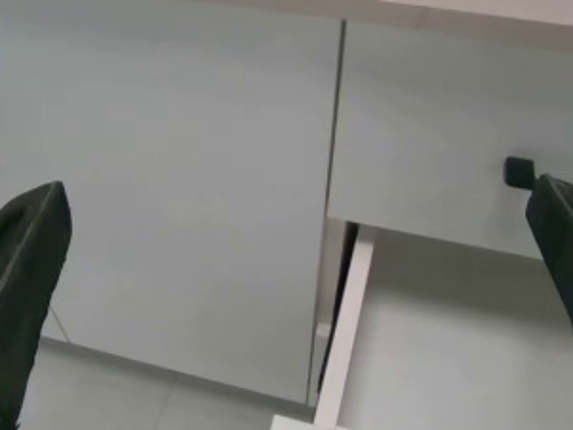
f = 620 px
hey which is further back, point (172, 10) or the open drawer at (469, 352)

The open drawer at (469, 352)

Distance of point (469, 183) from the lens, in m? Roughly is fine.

Roughly 0.47 meters

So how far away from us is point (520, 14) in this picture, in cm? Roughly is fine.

Roughly 35 centimeters

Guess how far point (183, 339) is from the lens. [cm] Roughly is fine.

Roughly 77 centimeters

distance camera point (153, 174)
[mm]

Roughly 538 millimeters

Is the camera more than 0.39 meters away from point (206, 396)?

Yes

